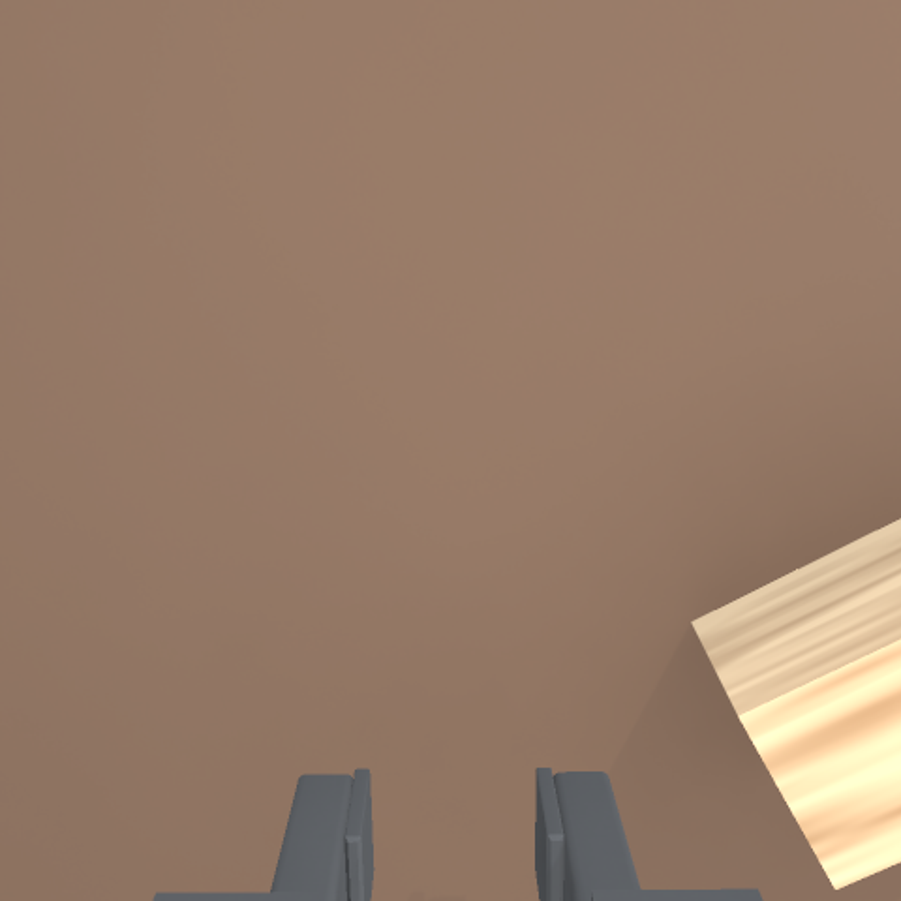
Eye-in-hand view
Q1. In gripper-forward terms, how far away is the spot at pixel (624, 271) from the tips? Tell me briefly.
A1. That'd be 2.7 cm.

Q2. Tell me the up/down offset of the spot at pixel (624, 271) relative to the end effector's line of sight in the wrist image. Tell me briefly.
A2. 7.4 cm up in the tool frame.

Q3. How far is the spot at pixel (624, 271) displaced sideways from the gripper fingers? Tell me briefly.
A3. From here, 2.5 cm to the right.

